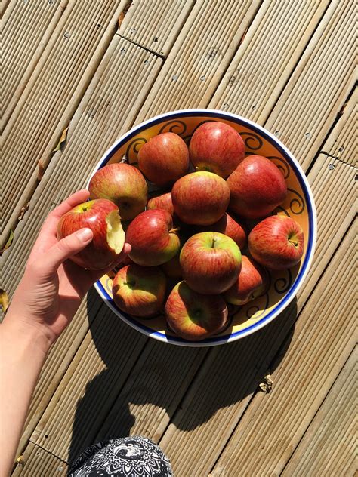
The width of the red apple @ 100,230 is 7.4 centimetres.
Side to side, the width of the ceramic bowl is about 28.6 centimetres.
